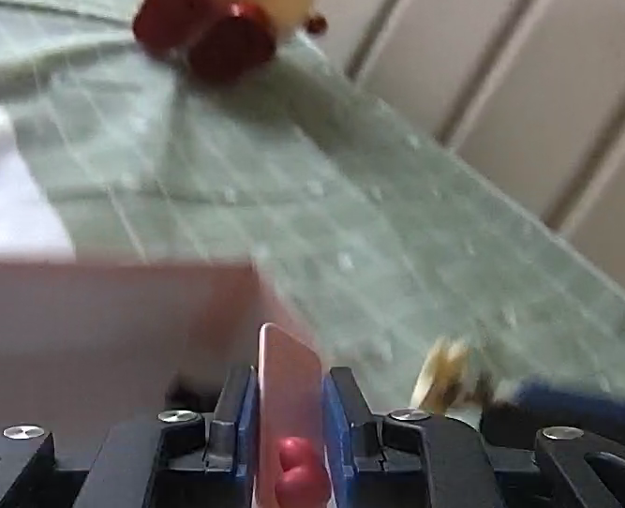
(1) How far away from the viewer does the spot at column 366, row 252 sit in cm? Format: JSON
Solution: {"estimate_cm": 57.5}
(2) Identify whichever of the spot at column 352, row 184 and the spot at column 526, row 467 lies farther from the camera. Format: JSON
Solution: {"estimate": "spot at column 352, row 184"}
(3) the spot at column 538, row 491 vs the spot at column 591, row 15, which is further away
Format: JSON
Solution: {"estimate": "spot at column 591, row 15"}
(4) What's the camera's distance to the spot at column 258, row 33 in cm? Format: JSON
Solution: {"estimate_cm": 75.0}
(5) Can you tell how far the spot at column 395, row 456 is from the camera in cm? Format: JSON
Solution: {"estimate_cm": 10.4}
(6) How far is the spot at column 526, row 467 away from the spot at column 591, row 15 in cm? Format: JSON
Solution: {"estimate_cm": 72.9}
